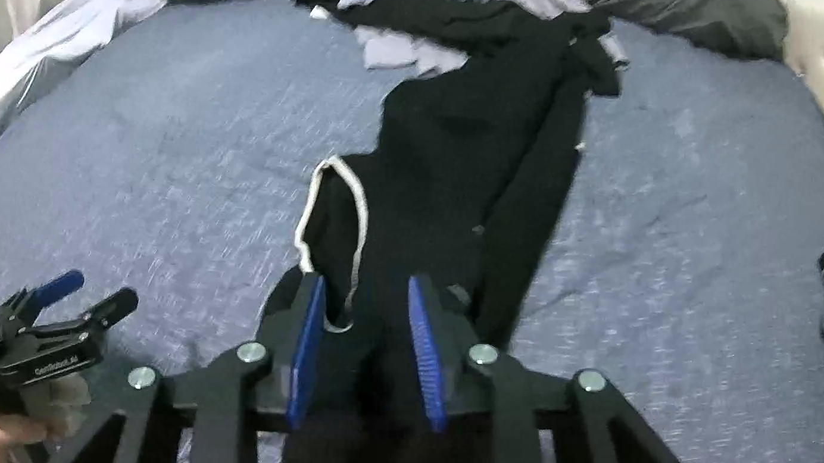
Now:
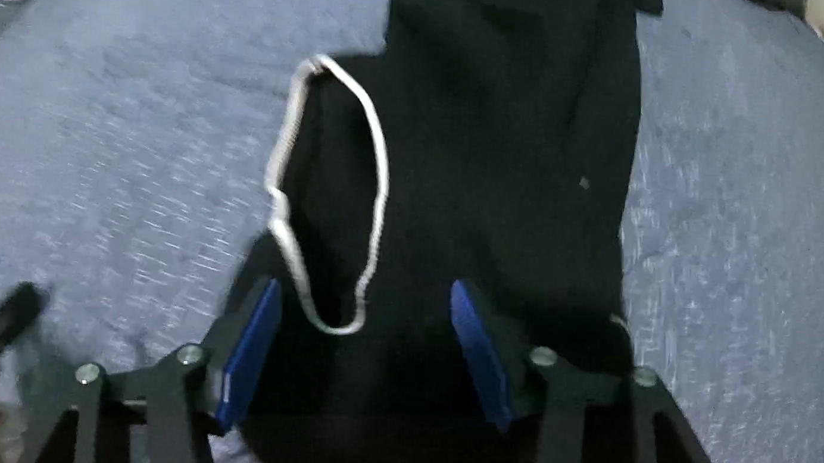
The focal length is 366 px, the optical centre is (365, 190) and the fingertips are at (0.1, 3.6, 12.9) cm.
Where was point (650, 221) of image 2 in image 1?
[572, 268]
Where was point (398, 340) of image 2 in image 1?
[375, 345]
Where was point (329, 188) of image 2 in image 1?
[332, 248]
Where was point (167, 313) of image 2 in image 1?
[217, 325]
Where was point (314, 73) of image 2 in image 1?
[325, 168]
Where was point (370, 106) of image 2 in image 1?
[359, 191]
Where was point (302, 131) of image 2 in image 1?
[316, 206]
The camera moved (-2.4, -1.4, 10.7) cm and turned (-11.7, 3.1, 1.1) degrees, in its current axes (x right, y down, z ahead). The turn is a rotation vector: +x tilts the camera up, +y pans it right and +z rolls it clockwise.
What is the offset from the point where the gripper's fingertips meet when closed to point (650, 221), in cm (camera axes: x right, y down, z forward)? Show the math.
In image 1: (572, 268)
Lens distortion: too large to triangulate
Estimated depth ≈ 19.1 cm
Right of the camera ≈ 19.2 cm
Down from the camera ≈ 2.1 cm
From the fingertips = (right, down, depth) - fingertips = (19.2, 2.1, 19.1) - (0.1, 3.6, 12.9) = (19.1, -1.5, 6.2) cm
Would the fingertips close on that exact spot? no
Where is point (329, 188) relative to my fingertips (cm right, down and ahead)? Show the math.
In image 1: (332, 248)
Lens distortion: small
Corrected for the turn = (332, 248) rotated by (11.7, -3.1, -1.1) degrees = (313, 174)
Disparity in x = 313 - 329 = -16 px
Pixels from centre = 313 - 365 = -52 px
Depth = (focal length × move right - pixels from centre × move ahead) / disparity = (366 × (-2.4) - (-52) × 10.7) / (-16) = (-878.4 - (-556.4)) / (-16) = -322 / (-16) = 20.1 cm
Right of the camera = (x - centre x) × depth / focal length = (329 - 365) × 20.1 / 366 = -2.0 cm
Down from the camera = (y - centre y) × depth / focal length = (188 - 190) × 20.1 / 366 = -0.1 cm
From the fingertips = (right, down, depth) - fingertips = (-2.0, -0.1, 20.1) - (0.1, 3.6, 12.9) = (-2.1, -3.7, 7.2) cm
Would the fingertips close on that exact spot? no
